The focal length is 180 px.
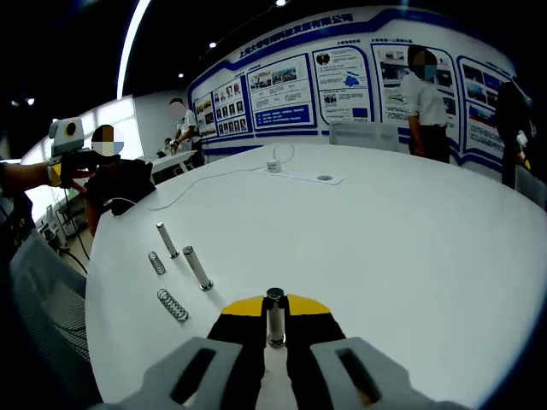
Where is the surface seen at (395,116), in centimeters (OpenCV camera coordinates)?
(126.7, -101.2, 141.8)

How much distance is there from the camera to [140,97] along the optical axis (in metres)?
2.814

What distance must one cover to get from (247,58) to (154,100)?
2783 millimetres

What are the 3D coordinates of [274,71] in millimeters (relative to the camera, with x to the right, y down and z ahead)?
(-23, -2018, 2024)

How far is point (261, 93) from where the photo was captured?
2375 mm

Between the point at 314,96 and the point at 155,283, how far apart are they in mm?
2397

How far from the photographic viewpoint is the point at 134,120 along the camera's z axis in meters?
2.919

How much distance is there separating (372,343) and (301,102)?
2514 millimetres

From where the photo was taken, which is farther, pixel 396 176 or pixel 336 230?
pixel 396 176

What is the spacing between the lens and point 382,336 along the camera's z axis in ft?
0.349

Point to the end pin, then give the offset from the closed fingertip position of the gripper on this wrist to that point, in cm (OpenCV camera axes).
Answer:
[274,301], offset (-0.5, -0.4, -1.9)

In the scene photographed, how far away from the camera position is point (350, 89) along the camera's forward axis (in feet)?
5.182

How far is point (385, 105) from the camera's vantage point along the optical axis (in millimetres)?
1423

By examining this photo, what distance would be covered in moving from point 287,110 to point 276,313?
2620 mm

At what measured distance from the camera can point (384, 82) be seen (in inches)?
50.68

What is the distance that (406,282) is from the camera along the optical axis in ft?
0.489

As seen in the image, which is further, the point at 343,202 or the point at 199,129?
the point at 199,129

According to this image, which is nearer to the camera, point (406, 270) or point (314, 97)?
point (406, 270)
